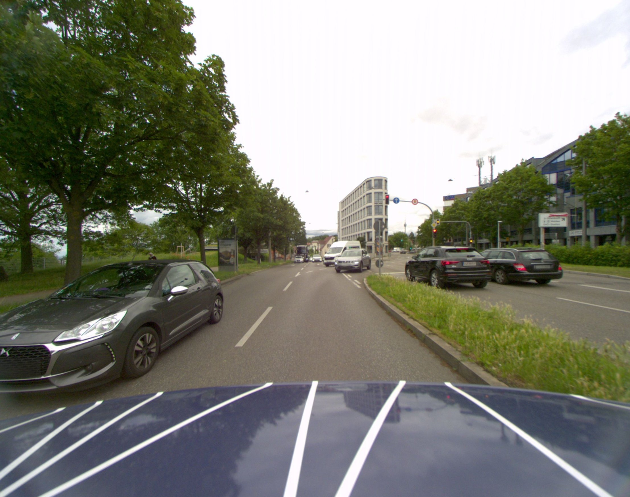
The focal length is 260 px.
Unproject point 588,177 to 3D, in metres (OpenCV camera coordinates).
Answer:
(25.52, -6.60, 24.12)

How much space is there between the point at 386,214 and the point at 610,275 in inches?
2264

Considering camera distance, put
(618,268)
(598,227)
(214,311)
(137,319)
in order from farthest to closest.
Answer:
(598,227)
(618,268)
(214,311)
(137,319)

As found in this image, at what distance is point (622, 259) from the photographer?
650 inches

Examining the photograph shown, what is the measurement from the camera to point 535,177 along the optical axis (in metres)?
36.7

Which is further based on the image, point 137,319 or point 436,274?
point 436,274

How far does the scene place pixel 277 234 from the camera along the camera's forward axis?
3680 cm

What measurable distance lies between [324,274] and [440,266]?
372 inches

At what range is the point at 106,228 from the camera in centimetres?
1638

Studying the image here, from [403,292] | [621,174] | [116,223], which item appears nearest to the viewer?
[403,292]

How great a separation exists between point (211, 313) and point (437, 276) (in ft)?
24.8

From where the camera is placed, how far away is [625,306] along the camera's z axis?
6.74 metres

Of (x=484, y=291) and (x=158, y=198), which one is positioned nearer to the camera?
(x=158, y=198)

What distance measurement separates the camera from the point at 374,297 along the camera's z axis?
8231 mm

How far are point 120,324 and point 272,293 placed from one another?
7.35 m

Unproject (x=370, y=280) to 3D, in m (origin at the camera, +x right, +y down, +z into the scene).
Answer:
(2.74, 1.58, 12.69)

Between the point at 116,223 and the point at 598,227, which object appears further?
the point at 598,227

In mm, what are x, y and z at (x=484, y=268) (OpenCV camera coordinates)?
(5668, 653, 8592)

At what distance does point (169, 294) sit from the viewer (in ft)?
15.0

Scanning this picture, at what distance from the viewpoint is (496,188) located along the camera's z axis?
4276 cm

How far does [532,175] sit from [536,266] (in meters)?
37.0

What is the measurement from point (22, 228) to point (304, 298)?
15.7m

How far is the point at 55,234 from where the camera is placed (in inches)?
608
